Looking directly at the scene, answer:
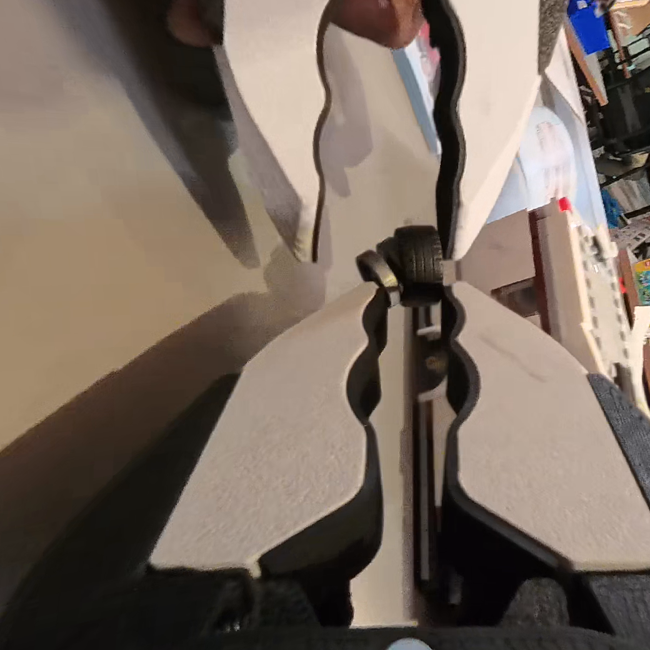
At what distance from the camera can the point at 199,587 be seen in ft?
0.215

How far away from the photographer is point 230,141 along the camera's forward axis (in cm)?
16.9

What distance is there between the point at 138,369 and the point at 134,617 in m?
0.074

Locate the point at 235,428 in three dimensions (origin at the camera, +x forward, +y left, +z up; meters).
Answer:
(0.087, 0.013, -0.017)

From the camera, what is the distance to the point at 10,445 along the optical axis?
11.0 centimetres

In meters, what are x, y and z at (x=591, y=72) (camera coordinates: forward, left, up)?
(2.201, -1.291, 1.214)

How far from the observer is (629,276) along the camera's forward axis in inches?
60.12

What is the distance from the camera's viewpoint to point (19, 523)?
10.7 cm

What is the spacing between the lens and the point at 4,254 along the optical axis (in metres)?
0.118

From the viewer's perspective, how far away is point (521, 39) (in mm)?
123

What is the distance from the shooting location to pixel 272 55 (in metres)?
0.121

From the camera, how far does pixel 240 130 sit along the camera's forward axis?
0.428ft

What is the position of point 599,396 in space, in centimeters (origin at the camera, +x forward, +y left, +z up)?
(8.1, -4.9, -1.3)
